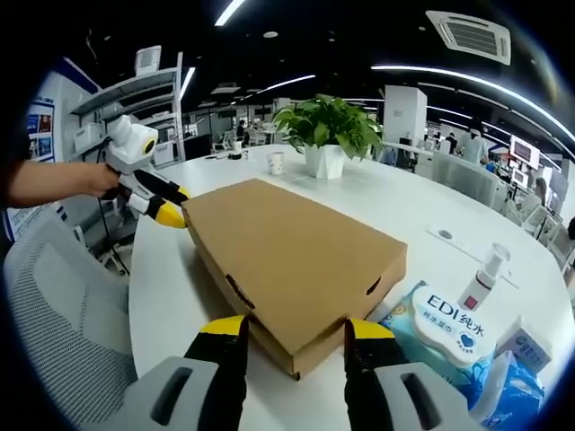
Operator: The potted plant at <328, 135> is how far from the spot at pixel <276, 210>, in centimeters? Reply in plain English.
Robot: roughly 39.3 cm
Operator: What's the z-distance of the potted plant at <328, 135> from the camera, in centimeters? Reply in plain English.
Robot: Depth: 49.1 cm.
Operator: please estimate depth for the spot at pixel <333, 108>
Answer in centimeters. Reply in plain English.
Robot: Estimated at 50.5 cm.
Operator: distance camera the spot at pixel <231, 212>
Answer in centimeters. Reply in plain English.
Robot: The depth is 21.1 cm.
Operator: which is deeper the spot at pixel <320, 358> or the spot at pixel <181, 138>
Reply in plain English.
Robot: My answer is the spot at pixel <181, 138>.
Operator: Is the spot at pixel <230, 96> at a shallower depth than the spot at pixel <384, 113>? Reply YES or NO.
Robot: NO
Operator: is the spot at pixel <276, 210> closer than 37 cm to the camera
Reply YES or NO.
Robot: YES
